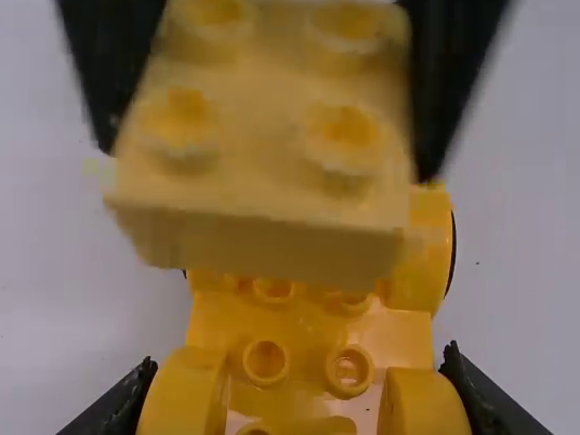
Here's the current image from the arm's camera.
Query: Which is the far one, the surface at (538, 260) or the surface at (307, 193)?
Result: The surface at (538, 260)
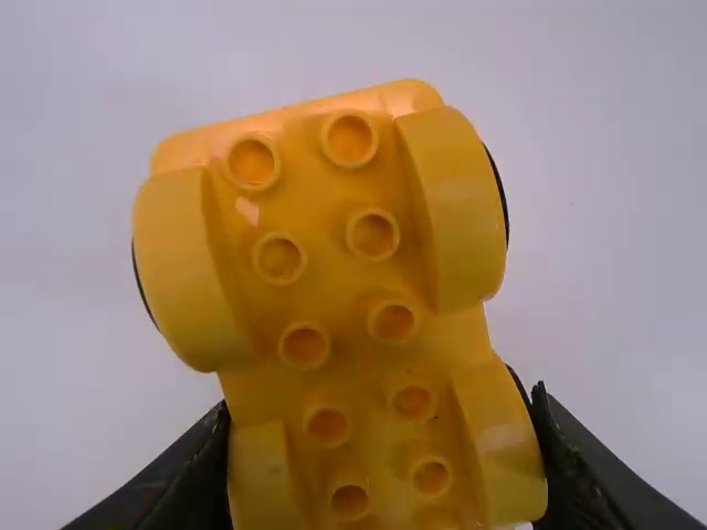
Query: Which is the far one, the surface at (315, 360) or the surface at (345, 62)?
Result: The surface at (345, 62)
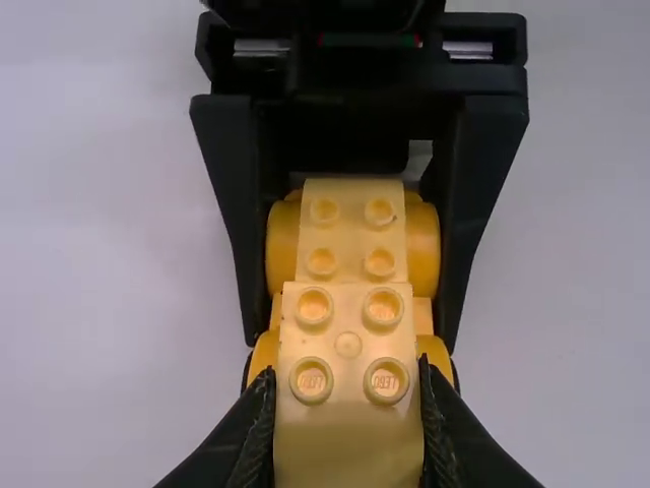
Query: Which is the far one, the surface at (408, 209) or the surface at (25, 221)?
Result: The surface at (25, 221)
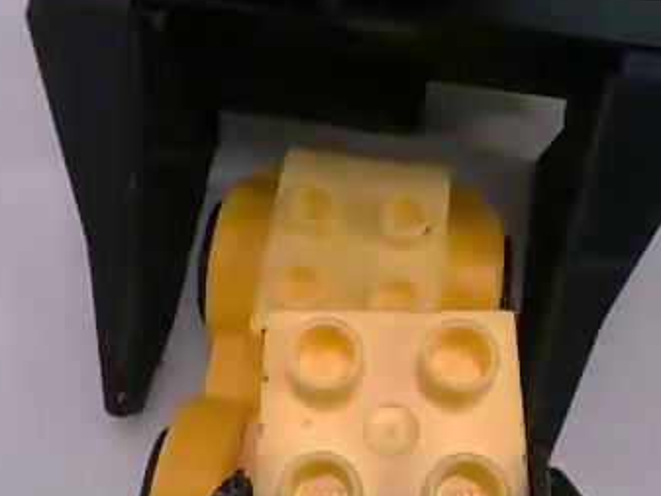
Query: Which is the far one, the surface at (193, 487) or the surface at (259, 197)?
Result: The surface at (259, 197)
